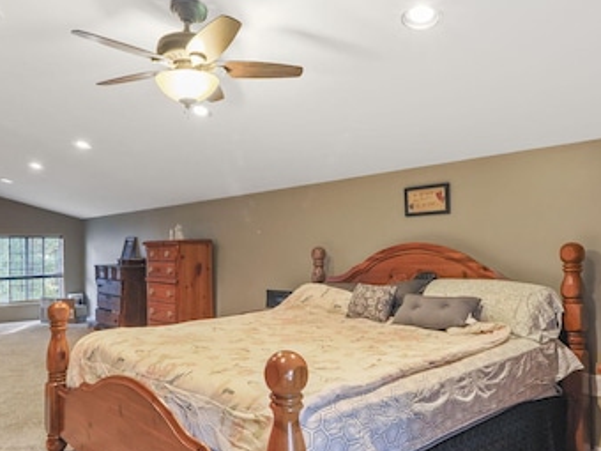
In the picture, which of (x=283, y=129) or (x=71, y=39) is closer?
(x=71, y=39)

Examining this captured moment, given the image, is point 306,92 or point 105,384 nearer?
point 105,384

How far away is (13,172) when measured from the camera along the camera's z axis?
244 inches

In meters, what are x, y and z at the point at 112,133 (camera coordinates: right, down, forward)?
(-1.63, -0.77, 4.27)

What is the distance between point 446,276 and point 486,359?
4.27 feet

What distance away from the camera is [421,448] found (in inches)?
72.9

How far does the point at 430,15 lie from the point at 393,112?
98 cm

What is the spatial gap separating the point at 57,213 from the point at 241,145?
586cm

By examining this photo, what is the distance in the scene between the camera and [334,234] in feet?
14.8

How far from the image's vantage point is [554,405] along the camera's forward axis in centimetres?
279

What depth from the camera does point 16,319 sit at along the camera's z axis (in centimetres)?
807

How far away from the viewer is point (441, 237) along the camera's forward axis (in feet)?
12.3

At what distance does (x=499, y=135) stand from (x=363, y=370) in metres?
2.04

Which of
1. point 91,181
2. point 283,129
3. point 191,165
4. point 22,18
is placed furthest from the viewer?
point 91,181

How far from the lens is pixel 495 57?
8.23 ft

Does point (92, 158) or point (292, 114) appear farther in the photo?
point (92, 158)

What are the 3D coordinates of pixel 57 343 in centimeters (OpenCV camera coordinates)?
(-139, 68, 270)

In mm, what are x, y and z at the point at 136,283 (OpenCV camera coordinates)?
(-2337, 845, 6863)

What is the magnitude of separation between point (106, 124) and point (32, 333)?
4.35 meters

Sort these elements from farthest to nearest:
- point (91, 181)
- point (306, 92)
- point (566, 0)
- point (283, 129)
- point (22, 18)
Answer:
1. point (91, 181)
2. point (283, 129)
3. point (306, 92)
4. point (22, 18)
5. point (566, 0)

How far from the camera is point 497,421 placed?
7.58ft

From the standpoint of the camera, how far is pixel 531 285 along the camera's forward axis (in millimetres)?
2999

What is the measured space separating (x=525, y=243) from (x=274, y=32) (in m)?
2.09
